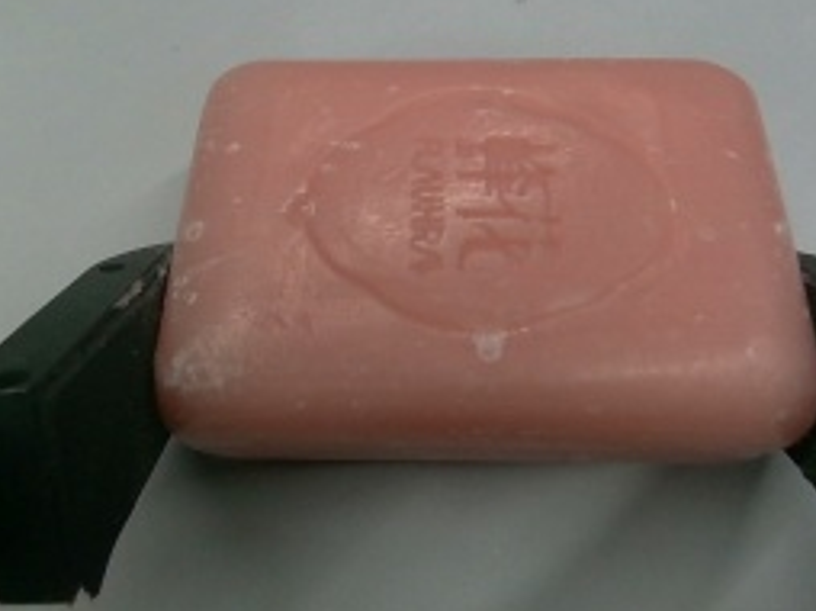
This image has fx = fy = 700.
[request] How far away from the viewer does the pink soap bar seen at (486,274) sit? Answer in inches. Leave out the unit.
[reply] 2.9
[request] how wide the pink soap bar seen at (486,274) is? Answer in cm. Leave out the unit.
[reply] 4.8
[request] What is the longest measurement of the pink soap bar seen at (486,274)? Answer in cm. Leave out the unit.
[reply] 6.9
